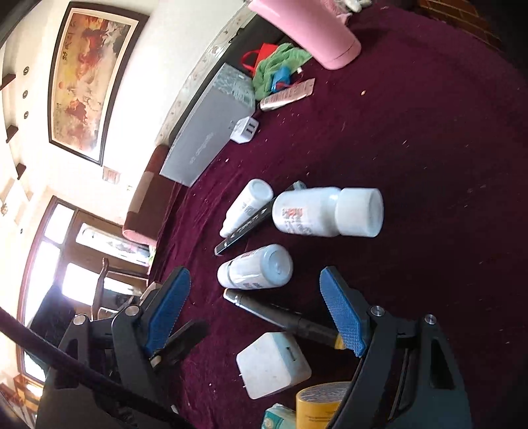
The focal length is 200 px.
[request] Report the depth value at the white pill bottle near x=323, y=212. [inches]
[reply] That's 4.8 inches.
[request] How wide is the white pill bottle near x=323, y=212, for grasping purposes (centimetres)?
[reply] I'd estimate 3.2 centimetres.
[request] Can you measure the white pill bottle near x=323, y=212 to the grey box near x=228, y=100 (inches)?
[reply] Close to 11.9 inches.
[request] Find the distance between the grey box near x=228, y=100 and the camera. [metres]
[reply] 0.323 metres from the camera.
